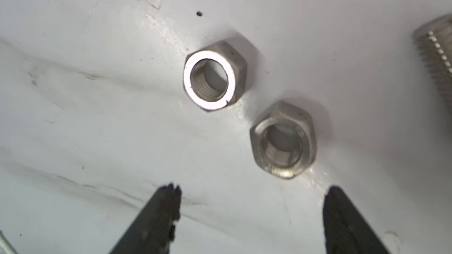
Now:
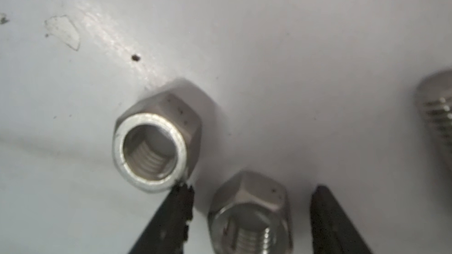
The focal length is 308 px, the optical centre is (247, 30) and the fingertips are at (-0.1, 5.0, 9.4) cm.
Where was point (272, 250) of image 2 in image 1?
[299, 163]
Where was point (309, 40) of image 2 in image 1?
out of view
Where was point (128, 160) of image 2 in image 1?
[193, 86]
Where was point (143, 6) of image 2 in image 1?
out of view
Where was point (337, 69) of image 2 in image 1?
[350, 19]
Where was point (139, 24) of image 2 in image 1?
out of view
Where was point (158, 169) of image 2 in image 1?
[214, 96]
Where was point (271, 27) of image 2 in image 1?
out of view
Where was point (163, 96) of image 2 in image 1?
[219, 43]
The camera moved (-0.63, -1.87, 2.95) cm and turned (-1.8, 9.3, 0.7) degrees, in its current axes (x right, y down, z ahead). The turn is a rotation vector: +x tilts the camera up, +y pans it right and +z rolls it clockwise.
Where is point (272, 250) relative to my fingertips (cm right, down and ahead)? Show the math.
Match in image 1: (299, 163)
Lens distortion: small
Without the rotation = (299, 163) rotated by (1.8, -9.3, -0.7) degrees = (250, 150)
Parallax in y = 150 − 250 = -100 px
Pixels from centre = 150 − 30 = 120 px
Depth = (focal length × move down − pixels from centre × move ahead) ÷ parallax = (308 × (-1.87) − 120 × 2.95) ÷ (-100) = (-575.96 − 354) ÷ (-100) = -929.96 ÷ (-100) = 9.3 cm
Right of the camera ≈ 0.8 cm
Down from the camera ≈ 6.2 cm
Offset = (right, down, depth) − fingertips = (0.8, 6.2, 9.3) − (-0.1, 5.0, 9.4) = (0.9, 1.2, -0.1) cm
Between the fingers? maybe
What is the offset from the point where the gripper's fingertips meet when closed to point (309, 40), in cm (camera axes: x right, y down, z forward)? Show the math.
Match in image 1: out of view, so can't triangulate
Depth by eye ≈ 9.0 cm
Right of the camera = (x − centre x) × depth ÷ focal length = (309 − 247) × 9.0 ÷ 308 = 1.8 cm
Down from the camera = (y − centre y) × depth ÷ focal length = (40 − 30) × 9.0 ÷ 308 = 0.3 cm
Offset = (right, down, depth) − fingertips = (1.8, 0.3, 9.0) − (-0.1, 5.0, 9.4) = (1.9, -4.7, -0.4) cm
Between the fingers? no
